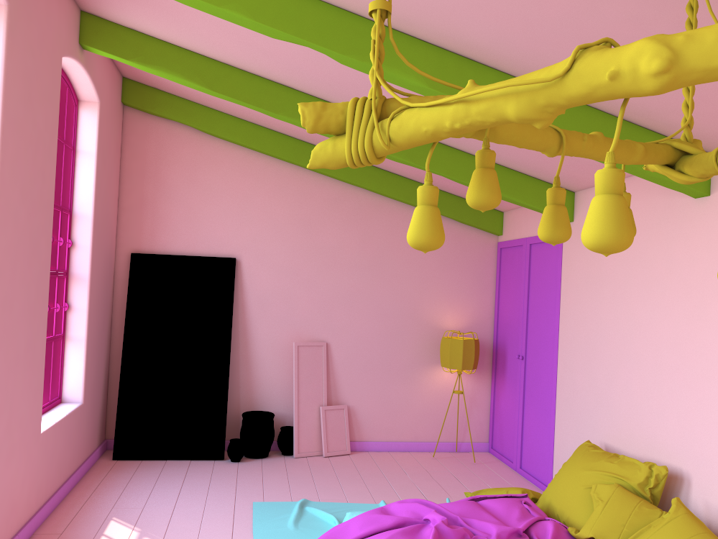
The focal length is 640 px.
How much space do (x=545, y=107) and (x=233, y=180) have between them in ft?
20.7

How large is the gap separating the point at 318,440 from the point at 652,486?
387 centimetres

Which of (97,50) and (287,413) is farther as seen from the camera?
(287,413)

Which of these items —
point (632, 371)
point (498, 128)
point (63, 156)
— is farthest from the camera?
point (63, 156)

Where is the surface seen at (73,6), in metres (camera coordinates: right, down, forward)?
(-2.29, -2.11, 5.14)

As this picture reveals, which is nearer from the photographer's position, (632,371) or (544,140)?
(544,140)

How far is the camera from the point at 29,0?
4.18 metres

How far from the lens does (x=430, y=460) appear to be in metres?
7.25

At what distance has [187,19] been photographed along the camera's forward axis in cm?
479

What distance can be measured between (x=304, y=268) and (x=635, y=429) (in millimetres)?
3987

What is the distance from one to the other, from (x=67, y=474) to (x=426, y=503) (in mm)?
3266

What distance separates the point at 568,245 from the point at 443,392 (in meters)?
2.56

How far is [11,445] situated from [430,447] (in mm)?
4765

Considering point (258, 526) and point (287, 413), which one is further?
point (287, 413)

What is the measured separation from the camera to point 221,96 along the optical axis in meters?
5.58

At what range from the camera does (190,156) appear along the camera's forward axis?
729 cm

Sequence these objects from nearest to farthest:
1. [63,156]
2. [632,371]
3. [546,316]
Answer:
[632,371]
[63,156]
[546,316]

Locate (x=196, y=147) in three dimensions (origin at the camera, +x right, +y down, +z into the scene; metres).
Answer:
(-1.85, -1.39, 7.30)

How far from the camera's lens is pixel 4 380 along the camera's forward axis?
4062mm

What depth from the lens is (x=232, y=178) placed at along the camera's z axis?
7.36m

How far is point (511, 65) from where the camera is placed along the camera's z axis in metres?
3.89

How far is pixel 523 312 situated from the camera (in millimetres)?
7004

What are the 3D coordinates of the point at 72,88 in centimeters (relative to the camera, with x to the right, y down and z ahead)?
(-264, -167, 589)
